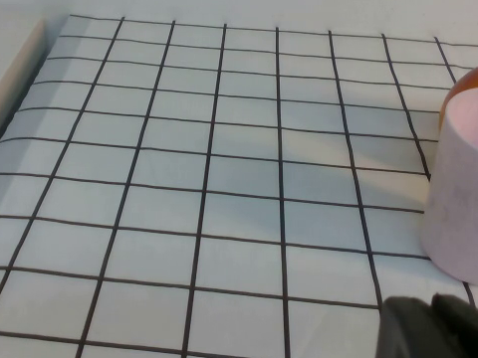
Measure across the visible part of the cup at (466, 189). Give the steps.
True span ≈ 10.3 cm
Endpoints: (466, 90), (466, 281)
Span in the image = 281 − 90 = 191 px
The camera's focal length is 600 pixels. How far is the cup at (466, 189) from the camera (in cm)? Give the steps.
Distance = focal length × true span / span in the image = 600 × 10.3 / 191 = 32.4 cm
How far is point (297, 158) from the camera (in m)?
0.41
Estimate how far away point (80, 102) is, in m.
0.45
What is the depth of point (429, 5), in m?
0.53
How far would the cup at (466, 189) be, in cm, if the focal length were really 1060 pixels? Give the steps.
Distance = focal length × true span / span in the image = 1060 × 10.3 / 191 = 57.2 cm
